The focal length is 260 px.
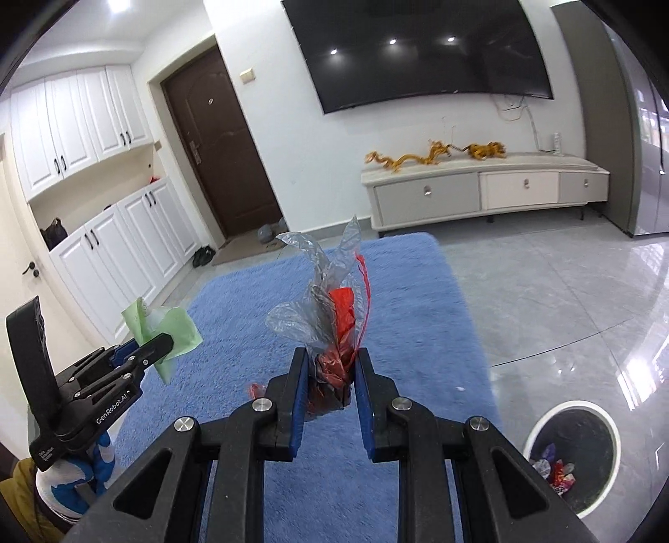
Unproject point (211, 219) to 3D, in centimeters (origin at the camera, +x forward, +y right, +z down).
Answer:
(239.7, -124.6, -74.7)

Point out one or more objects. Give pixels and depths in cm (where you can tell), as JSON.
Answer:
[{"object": "rug", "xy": [410, 326], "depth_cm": 33.3}, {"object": "white trash bin", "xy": [571, 453]}]

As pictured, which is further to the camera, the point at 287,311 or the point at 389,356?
the point at 389,356

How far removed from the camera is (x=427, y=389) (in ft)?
0.826

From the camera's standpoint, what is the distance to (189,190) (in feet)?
6.868

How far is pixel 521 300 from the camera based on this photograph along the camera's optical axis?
849 millimetres

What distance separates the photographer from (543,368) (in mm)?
598

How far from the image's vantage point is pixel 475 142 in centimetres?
121.7

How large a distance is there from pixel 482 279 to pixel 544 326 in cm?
38.1

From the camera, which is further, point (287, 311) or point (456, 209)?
point (456, 209)

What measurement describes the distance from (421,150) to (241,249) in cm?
169.8

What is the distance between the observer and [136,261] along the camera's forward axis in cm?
160.4

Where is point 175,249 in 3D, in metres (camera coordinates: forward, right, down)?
(2.060, -1.452, -0.393)

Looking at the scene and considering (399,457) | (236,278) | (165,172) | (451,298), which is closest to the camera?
(399,457)

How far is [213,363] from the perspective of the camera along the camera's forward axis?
390 mm

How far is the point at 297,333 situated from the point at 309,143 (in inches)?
62.54

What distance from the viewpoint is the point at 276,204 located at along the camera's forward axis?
7.532 feet

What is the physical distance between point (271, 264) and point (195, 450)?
0.571m
